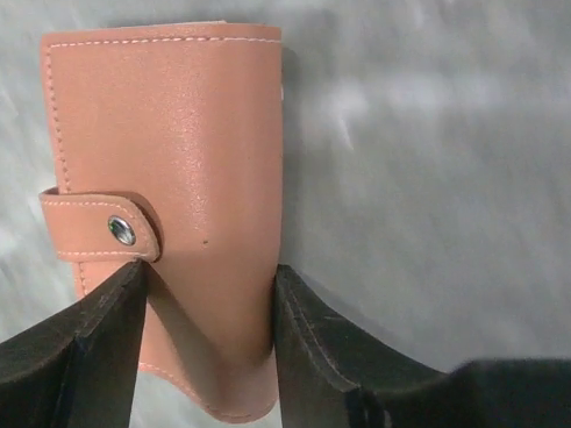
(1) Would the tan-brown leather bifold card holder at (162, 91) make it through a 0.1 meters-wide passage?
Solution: yes
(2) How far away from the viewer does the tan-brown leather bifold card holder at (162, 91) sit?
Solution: roughly 0.129 meters
